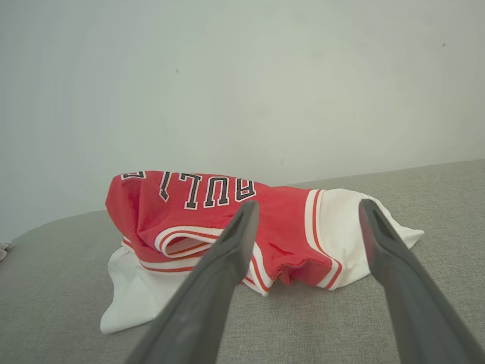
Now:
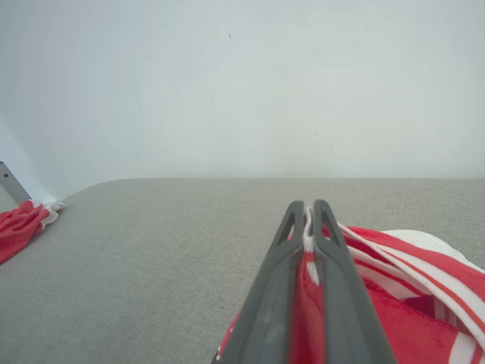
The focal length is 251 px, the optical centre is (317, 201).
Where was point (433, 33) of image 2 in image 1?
[350, 59]
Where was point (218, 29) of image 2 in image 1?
[164, 66]
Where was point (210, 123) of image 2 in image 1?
[162, 152]
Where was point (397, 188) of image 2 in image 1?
[337, 183]
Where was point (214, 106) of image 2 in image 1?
[165, 135]
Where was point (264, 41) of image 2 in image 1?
[208, 74]
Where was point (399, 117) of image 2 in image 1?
[335, 129]
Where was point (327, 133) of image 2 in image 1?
[275, 149]
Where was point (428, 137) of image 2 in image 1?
[361, 143]
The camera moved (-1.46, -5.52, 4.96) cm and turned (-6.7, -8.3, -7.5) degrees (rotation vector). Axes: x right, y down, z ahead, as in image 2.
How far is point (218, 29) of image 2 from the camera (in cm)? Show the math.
Same point in image 1: (164, 66)
Lens distortion: small
With the camera's turn undone = (164, 66) rotated by (6.7, 8.3, 7.5) degrees = (221, 20)
Parallax in y = 20 - 29 = -9 px, too small to triangulate
Depth by eye ≈ 49.3 cm
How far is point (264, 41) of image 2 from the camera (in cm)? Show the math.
Same point in image 1: (208, 74)
Lens distortion: small
With the camera's turn undone = (208, 74) rotated by (6.7, 8.3, 7.5) degrees = (262, 30)
Parallax in y = 30 - 41 = -11 px
Pixels from centre = 30 - 201 = -171 px
Depth = (focal length × move down - pixels from centre × move ahead) / parallax = (251 × (-5.52) - (-171) × 4.96) / (-11) = (-1385.52 - (-848.16)) / (-11) = -537.36 / (-11) = 48.9 cm
